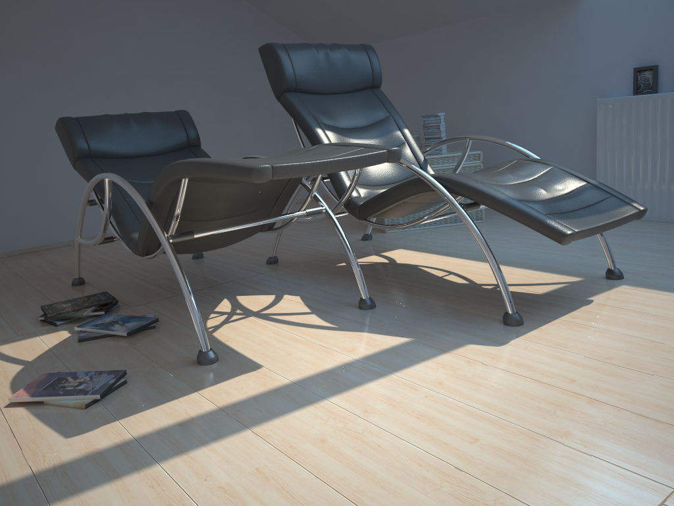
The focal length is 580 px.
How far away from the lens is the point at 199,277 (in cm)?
336

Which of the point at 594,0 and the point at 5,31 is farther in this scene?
the point at 5,31

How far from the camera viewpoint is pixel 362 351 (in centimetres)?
206

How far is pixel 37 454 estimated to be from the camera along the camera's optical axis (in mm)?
1564

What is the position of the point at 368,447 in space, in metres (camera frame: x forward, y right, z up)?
(1.46, 0.08, -0.48)

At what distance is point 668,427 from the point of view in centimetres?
142

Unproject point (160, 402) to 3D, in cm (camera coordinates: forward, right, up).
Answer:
(181, -55, -46)

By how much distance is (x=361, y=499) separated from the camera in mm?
1260

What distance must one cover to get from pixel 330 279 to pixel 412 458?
172 cm

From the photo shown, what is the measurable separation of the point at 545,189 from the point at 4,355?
231cm

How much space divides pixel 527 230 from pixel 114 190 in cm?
254

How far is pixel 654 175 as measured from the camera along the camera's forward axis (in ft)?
12.1

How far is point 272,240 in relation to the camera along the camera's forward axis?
4.28 m

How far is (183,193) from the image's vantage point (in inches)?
83.6

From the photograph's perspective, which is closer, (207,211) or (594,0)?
(207,211)

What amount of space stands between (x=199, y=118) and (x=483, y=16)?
263cm

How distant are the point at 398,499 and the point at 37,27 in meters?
4.66

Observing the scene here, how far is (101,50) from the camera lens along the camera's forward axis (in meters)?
4.80

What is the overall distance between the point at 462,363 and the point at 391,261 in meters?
1.46

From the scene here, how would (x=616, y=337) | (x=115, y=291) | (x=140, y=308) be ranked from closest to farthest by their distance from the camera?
(x=616, y=337) < (x=140, y=308) < (x=115, y=291)

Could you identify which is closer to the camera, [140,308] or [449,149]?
[140,308]

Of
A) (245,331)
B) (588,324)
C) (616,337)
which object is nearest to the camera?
(616,337)

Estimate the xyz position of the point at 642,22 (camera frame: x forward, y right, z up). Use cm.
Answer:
(369, 193, 146)
